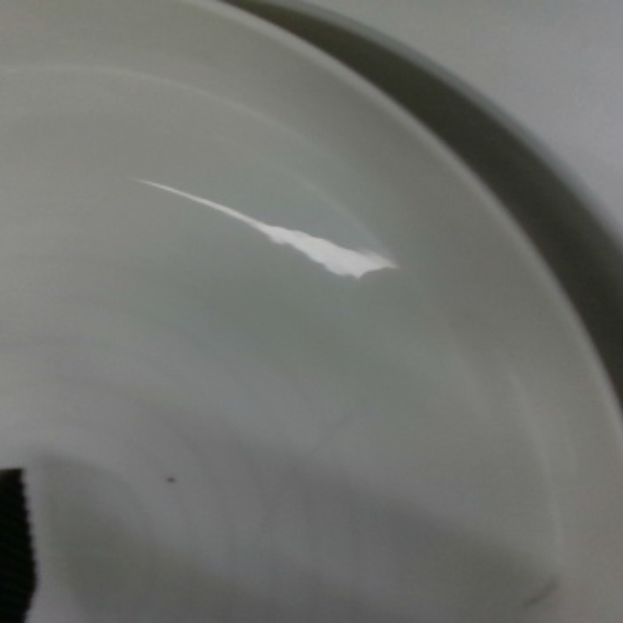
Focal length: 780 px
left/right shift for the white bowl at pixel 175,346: 2.6cm left
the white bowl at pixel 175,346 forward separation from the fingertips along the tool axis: 2.3cm
